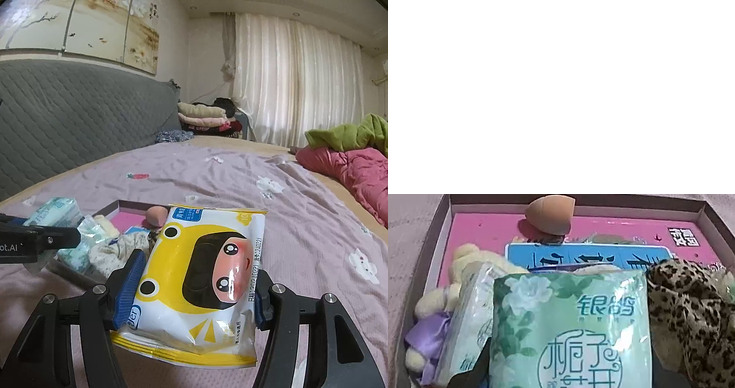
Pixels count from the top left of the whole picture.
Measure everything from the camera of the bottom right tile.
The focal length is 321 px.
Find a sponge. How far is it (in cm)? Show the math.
Pixel: (550, 214)
Opposite edges: (545, 233), (552, 195)
Size in pixels = √((552 − 545)² + (233 − 195)²) = 39 px
True size ≈ 3.7 cm
Depth = focal length × true size ÷ size in pixels = 321 × 3.7 ÷ 39 = 30.5 cm
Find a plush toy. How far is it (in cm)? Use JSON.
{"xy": [440, 320], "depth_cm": 19.1}
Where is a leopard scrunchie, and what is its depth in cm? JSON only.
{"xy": [708, 330], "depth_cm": 17.8}
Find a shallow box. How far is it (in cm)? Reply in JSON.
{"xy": [437, 232], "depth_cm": 27.5}
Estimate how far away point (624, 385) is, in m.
0.085
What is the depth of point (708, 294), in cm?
20.3
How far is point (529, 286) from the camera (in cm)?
10.3
